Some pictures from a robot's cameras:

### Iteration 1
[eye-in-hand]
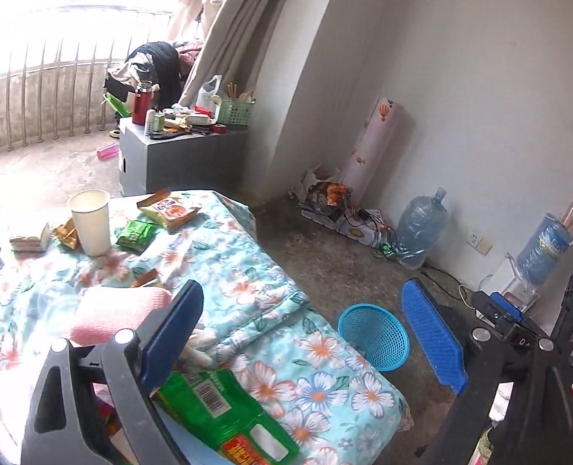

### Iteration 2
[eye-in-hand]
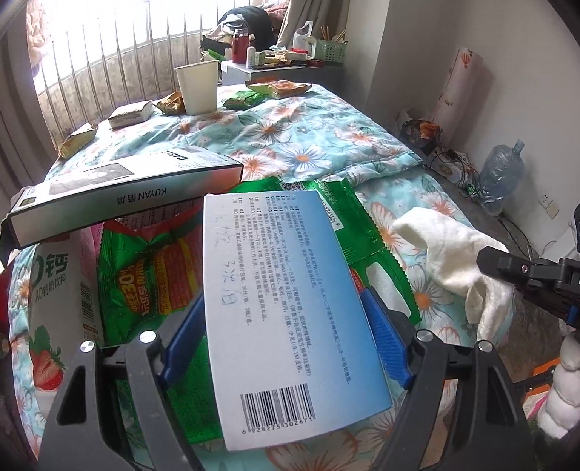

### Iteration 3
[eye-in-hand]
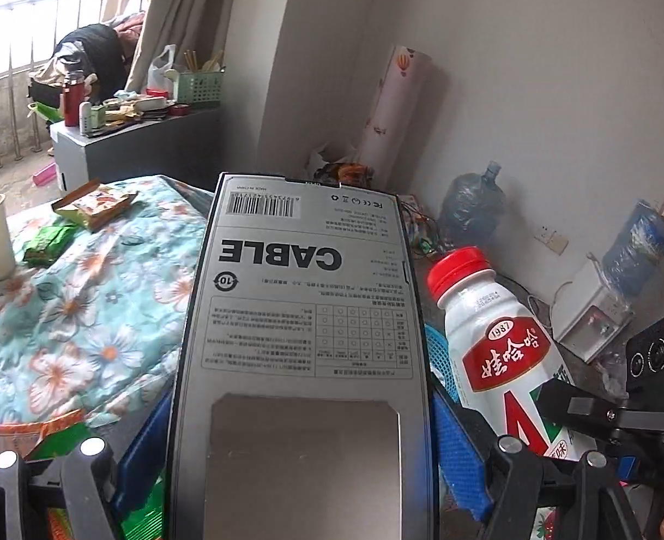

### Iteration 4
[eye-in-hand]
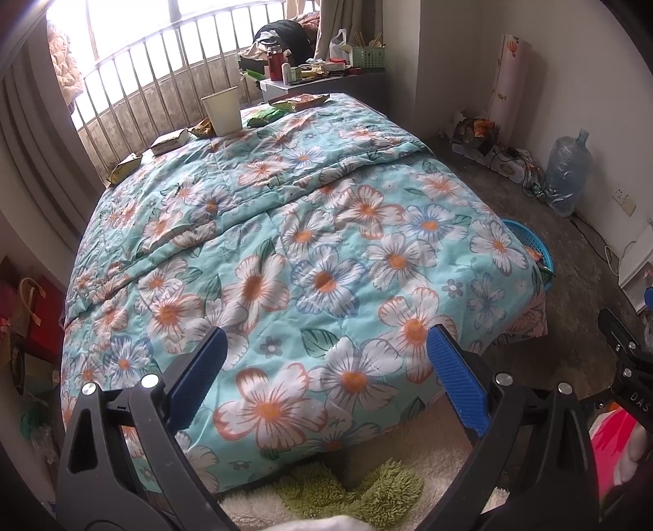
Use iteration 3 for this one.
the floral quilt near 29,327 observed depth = 219 mm
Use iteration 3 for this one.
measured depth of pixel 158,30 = 912 mm
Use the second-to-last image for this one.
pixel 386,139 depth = 1389 mm
